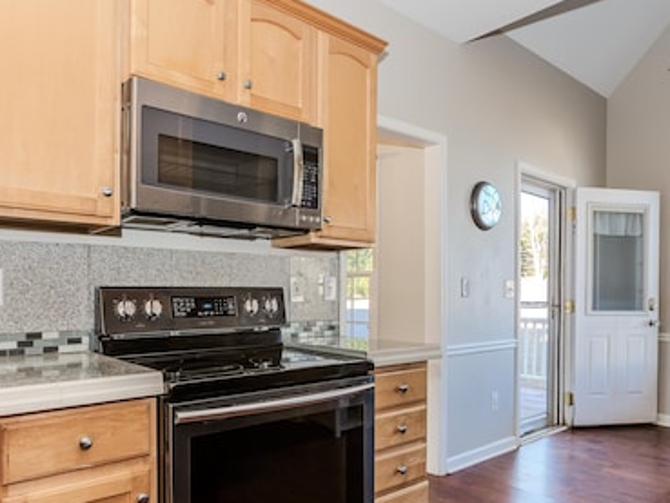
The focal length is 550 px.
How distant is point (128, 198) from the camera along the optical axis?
68.4 inches

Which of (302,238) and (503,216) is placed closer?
(302,238)

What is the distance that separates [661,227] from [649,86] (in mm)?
1283

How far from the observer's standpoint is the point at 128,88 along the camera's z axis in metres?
1.76

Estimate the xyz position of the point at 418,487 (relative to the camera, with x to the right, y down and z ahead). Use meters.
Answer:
(0.35, 0.99, 2.21)

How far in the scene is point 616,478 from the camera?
3222 mm

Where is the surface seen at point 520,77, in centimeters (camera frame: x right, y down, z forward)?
(140, -129, 418)

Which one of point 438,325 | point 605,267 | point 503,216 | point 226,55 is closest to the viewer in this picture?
point 226,55

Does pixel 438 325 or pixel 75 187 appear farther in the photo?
pixel 438 325

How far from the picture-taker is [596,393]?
4442 millimetres

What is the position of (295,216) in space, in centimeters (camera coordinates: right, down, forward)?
(-15, -13, 211)

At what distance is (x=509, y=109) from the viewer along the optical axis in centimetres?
405

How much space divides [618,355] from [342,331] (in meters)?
2.97

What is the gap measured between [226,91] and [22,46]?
0.62m

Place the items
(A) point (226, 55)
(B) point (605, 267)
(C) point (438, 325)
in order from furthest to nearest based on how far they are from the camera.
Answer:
1. (B) point (605, 267)
2. (C) point (438, 325)
3. (A) point (226, 55)

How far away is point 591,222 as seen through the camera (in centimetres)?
460

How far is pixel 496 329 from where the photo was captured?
3.77m

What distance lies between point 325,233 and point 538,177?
2.66 meters

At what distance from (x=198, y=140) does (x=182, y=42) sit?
0.32 m

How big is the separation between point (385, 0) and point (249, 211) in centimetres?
173

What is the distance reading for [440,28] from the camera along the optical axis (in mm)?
3391

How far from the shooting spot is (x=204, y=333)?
6.97 ft

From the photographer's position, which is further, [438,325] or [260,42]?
[438,325]
